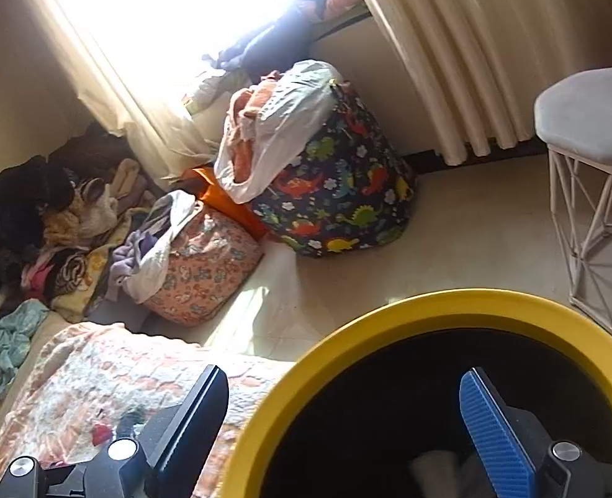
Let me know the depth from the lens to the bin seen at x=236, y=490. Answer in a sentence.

In camera coordinates, the bin seen at x=236, y=490 has a depth of 21.7 cm.

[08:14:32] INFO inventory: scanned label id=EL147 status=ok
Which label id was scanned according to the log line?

The scanned label id was EL147.

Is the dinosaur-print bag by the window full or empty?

Full, piled past the top.

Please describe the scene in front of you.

I see a sunlit room with heaps of clothes and fabric on the left and stuffed patterned bags near a curtained window. A stool with a pale seat stands on the right. In front of my gripper is a round, dark container with a yellow rim, next to a surface covered in patterned cloth.

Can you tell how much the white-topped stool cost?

I can't tell what the stool cost from a photo.

